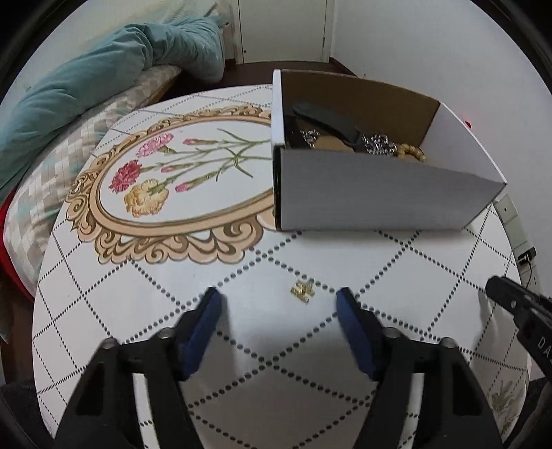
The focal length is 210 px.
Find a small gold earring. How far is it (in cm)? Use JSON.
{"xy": [303, 291], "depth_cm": 12.7}
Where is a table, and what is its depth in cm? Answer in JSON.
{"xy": [242, 397], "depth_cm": 9.4}
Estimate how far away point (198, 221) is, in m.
0.15
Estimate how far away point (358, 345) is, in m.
0.08
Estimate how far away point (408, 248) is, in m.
0.14
